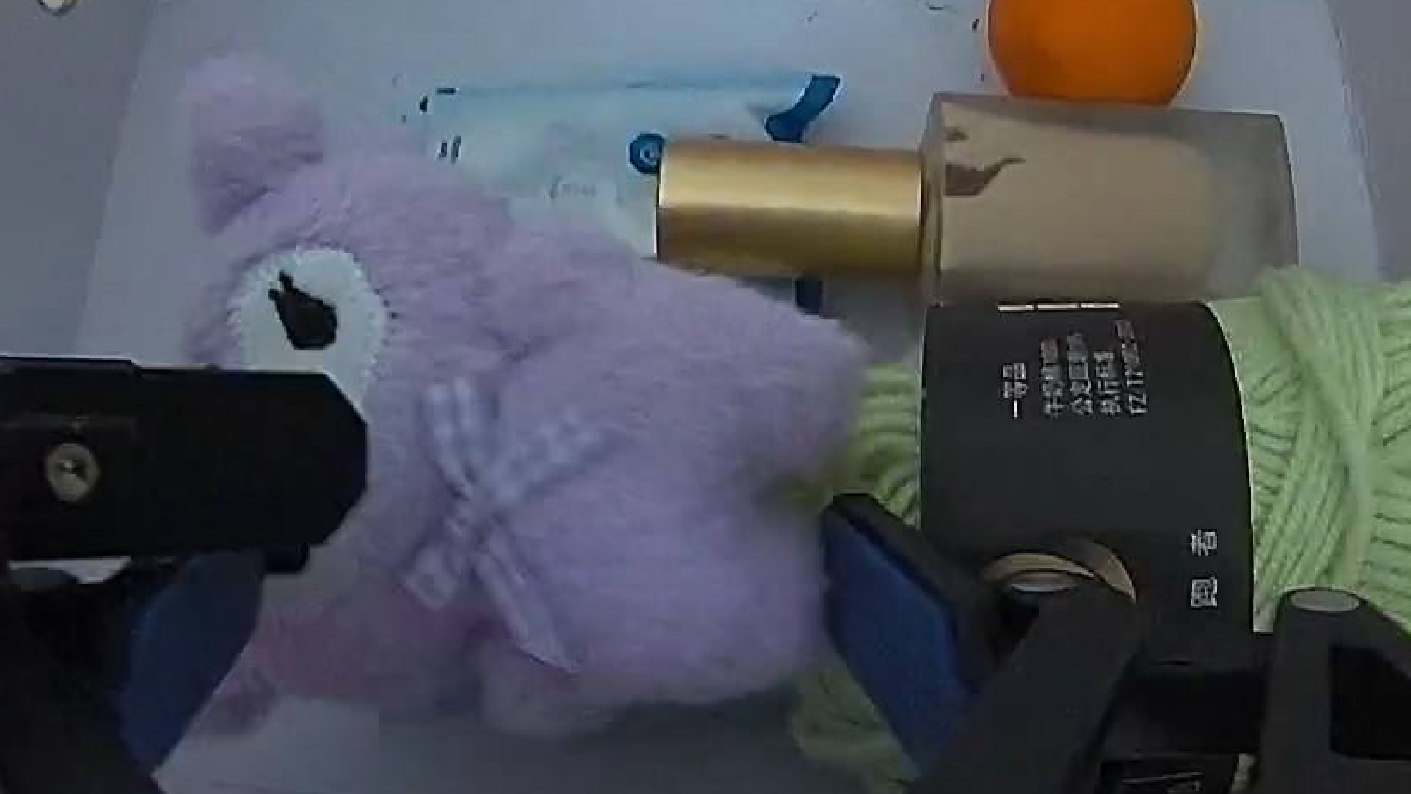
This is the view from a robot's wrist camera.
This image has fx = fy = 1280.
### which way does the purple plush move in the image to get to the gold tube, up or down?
up

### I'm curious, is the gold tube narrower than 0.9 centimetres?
no

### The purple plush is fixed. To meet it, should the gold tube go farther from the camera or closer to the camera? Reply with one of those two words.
closer

